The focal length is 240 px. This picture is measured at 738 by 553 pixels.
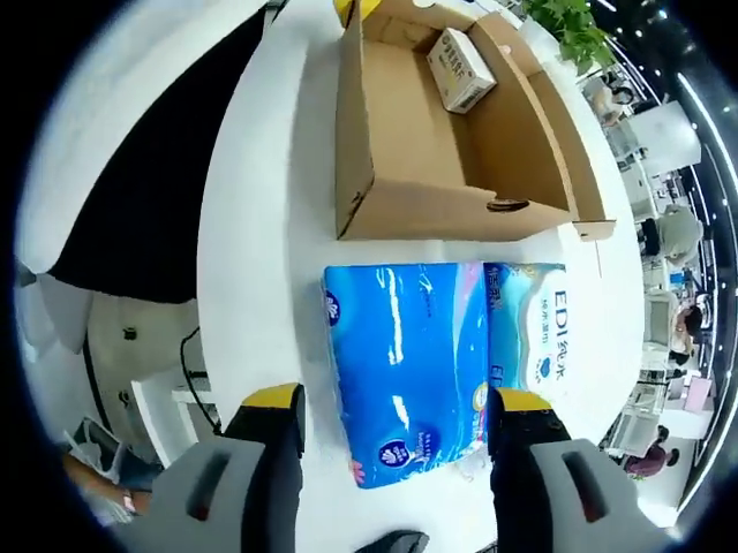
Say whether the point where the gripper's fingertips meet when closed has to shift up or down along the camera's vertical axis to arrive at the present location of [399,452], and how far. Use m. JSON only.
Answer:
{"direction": "down", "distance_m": 0.041}

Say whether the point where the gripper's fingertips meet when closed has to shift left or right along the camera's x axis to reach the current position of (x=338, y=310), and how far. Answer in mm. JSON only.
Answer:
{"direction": "left", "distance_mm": 34}

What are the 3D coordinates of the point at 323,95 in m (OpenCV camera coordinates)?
(-0.059, -0.175, 0.173)

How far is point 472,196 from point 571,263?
28.4cm

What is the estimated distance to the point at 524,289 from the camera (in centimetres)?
15.0

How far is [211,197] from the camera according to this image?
0.139 metres

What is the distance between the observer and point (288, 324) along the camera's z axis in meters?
0.154

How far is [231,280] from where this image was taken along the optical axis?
14.2cm

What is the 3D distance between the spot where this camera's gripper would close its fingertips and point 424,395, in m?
0.013

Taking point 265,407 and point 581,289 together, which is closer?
point 265,407

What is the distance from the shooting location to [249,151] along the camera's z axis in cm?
15.0

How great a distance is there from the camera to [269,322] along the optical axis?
0.149 m

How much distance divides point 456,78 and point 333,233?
212mm

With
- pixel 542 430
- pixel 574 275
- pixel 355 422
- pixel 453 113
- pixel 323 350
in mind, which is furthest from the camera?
pixel 574 275

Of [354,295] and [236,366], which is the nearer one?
[354,295]

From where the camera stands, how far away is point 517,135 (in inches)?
6.49

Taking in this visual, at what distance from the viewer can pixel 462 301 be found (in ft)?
0.436

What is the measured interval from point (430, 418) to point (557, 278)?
139 mm

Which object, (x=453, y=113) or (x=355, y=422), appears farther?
(x=453, y=113)

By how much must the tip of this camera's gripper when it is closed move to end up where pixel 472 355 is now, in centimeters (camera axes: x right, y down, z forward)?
(3.9, -1.2, 0.5)

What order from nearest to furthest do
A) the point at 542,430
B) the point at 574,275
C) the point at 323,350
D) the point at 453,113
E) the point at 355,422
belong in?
the point at 542,430
the point at 355,422
the point at 323,350
the point at 453,113
the point at 574,275

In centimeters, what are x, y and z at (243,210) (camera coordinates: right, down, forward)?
(-10.2, -5.1, 14.8)

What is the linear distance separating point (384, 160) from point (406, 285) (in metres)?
0.119

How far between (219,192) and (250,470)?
0.176 metres

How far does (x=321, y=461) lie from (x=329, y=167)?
0.232 metres

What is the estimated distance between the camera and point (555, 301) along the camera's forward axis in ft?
0.499

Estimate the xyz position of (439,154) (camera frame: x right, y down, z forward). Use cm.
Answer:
(5.0, -11.9, 20.3)
